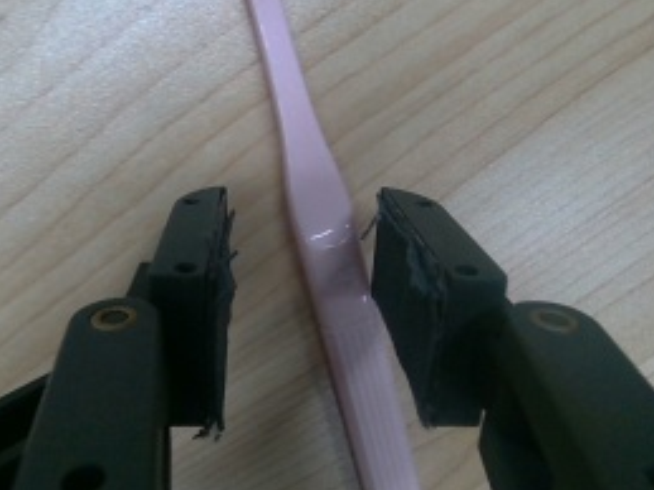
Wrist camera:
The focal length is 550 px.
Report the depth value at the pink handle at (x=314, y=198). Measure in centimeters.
~11.4cm.

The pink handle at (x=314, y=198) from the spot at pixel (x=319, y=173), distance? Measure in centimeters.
~0.5cm.

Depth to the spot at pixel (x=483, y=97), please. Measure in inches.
~4.8in.

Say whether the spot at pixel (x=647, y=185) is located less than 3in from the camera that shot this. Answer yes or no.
No.

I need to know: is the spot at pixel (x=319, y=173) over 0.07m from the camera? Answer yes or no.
Yes.

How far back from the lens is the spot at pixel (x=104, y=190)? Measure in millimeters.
~104mm.

